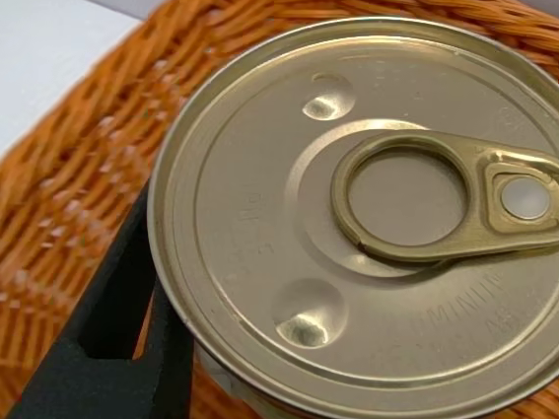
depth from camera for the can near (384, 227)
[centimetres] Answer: 8.9 centimetres
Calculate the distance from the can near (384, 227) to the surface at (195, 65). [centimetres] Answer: 14.4 centimetres
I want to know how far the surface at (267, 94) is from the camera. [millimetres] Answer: 101 millimetres
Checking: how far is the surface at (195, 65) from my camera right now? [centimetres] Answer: 21.6 centimetres
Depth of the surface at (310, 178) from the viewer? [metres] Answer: 0.093 metres
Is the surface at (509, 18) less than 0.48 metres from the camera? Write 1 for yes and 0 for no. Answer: 1
